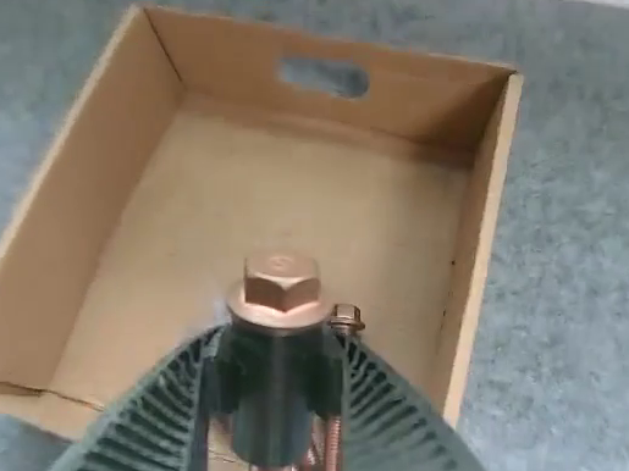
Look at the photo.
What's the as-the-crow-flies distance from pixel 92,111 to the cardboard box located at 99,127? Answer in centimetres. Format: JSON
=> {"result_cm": 1.0}
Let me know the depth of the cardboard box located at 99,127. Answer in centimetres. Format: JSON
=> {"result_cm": 27.4}
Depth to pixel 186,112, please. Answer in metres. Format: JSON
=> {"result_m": 0.331}
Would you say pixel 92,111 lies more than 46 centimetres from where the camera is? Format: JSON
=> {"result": false}
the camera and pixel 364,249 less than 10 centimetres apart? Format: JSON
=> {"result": false}
